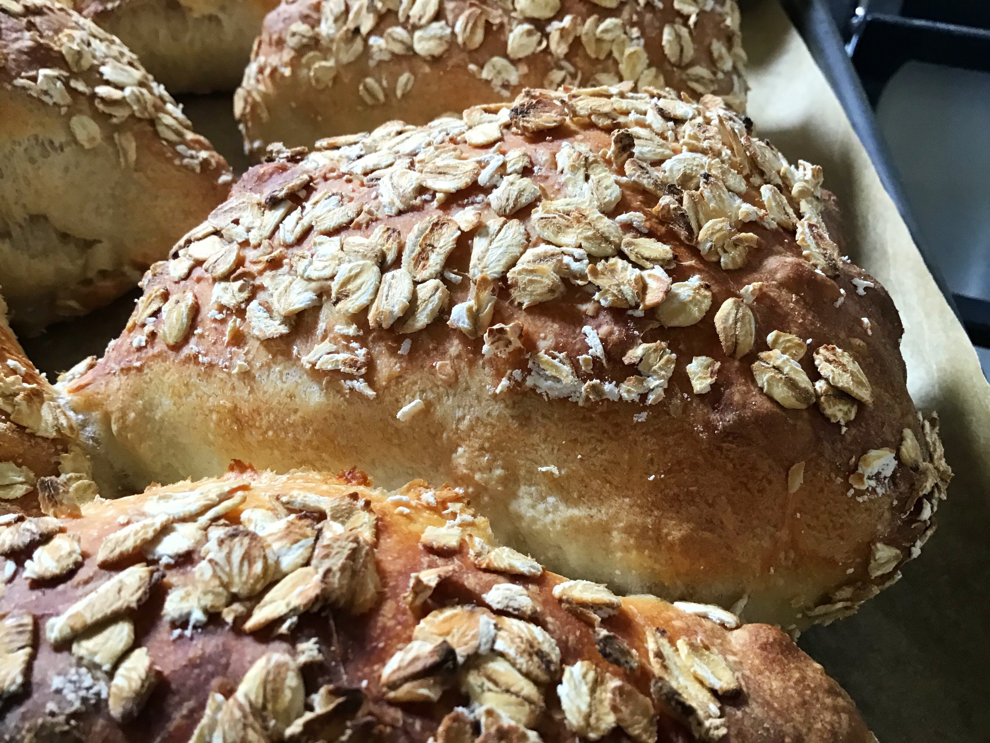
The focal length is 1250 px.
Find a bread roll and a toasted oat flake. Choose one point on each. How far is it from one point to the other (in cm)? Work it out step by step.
Bread roll: pixel (551, 350), depth ~ 15.0 cm
Toasted oat flake: pixel (103, 603), depth ~ 12.9 cm
Gap in the image plane ~ 5.4 cm
Depth gap = 15.0 - 12.9 = 2.1 cm
Distance = sqrt(gap in the image plane**2 + depth gap**2) = sqrt(5.4**2 + 2.1**2) = 5.8 cm
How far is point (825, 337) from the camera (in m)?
0.15
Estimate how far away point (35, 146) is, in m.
0.19
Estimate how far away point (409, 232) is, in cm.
16.1
